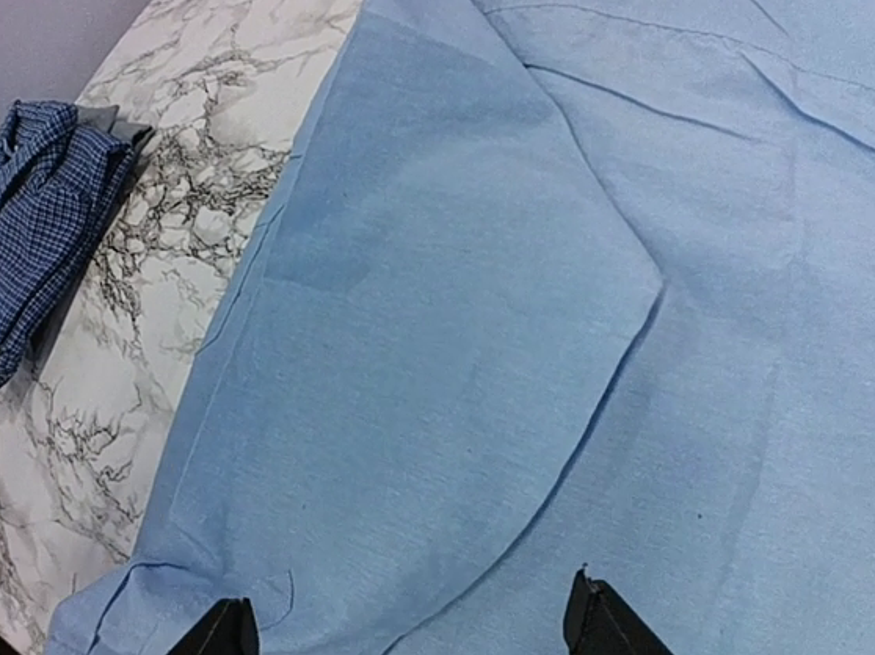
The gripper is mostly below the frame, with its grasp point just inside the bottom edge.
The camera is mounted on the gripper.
Q1. Find the left/right offset of the dark blue checked shirt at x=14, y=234 relative to the tips of the gripper. (Unit: millimetres) Answer in JSON. Use signs: + is right.
A1. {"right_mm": -303}

Q2. Please report the up or down distance, in the wrist camera image, between the gripper's pointing line and the dark blue checked shirt. (Unit: millimetres) Answer in JSON. Positive means down.
A2. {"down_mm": -19}

Q3. Forward gap along the approach axis between gripper tips and the dark blue checked shirt, in millimetres? Answer in JSON.
A3. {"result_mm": 300}

